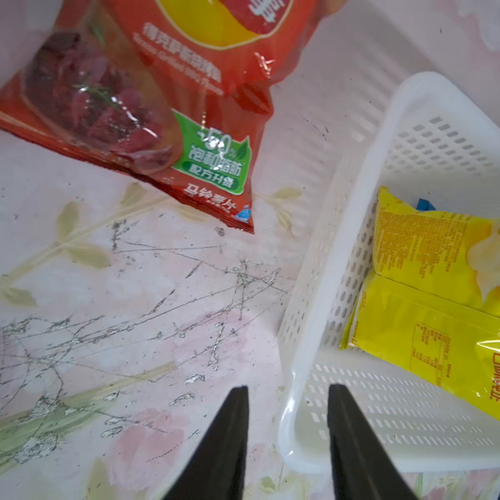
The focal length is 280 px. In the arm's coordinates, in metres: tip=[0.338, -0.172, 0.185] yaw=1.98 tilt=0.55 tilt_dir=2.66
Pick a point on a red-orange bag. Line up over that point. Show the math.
Red-orange bag: pixel (153, 109)
Spot straight below the gripper: (206, 280)
Offset right in the image ≈ -0.034 m
Offset up in the image ≈ 0.112 m
Image right, in the arm's axes = (cos(yaw), sin(yaw)) = (cos(1.98), sin(1.98)) = (-0.398, 0.917)
Image up, in the arm's axes = (-sin(yaw), cos(yaw)) = (-0.917, -0.398)
Move = offset right * image right + offset up * image up = -0.034 * (-0.398, 0.917) + 0.112 * (-0.917, -0.398) = (-0.089, -0.076) m
New position = tip + move = (0.338, -0.172) + (-0.089, -0.076) = (0.249, -0.248) m
Length of the move = sqrt((-0.089)^2 + (-0.076)^2) = 0.117 m
Lined up already (within 0.02 m)? 0.117 >= 0.02, so no
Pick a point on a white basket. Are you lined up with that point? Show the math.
White basket: pixel (326, 259)
Spot straight below the gripper: (206, 280)
Offset right in the image ≈ 0.058 m
Offset up in the image ≈ 0.030 m
Image right, in the arm's axes = (cos(yaw), sin(yaw)) = (cos(1.98), sin(1.98)) = (-0.398, 0.917)
Image up, in the arm's axes = (-sin(yaw), cos(yaw)) = (-0.917, -0.398)
Move = offset right * image right + offset up * image up = 0.058 * (-0.398, 0.917) + 0.030 * (-0.917, -0.398) = (-0.051, 0.041) m
New position = tip + move = (0.338, -0.172) + (-0.051, 0.041) = (0.287, -0.131) m
Length of the move = sqrt((-0.051)^2 + 0.041^2) = 0.065 m
Lined up (within 0.02 m)? 0.065 >= 0.02, so no
